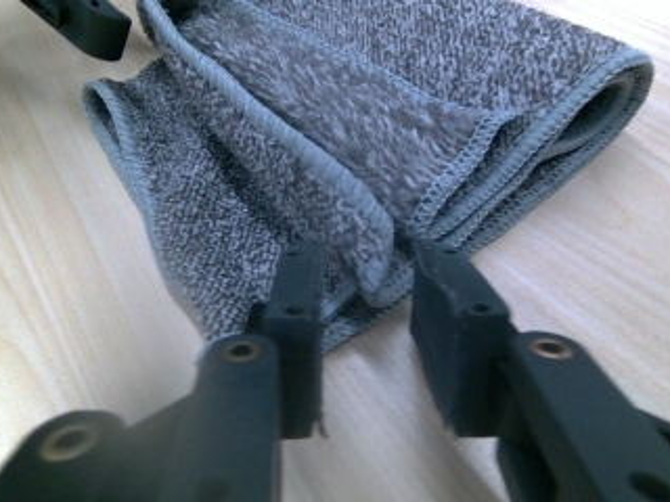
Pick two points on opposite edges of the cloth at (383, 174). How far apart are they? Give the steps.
Physical span: about 14.7 cm
Edge pixels: (120, 174), (572, 174)
Span in pixels = 572 - 120 = 452 px
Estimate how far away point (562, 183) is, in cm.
13.0
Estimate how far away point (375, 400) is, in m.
0.11
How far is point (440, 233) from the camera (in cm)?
10.1
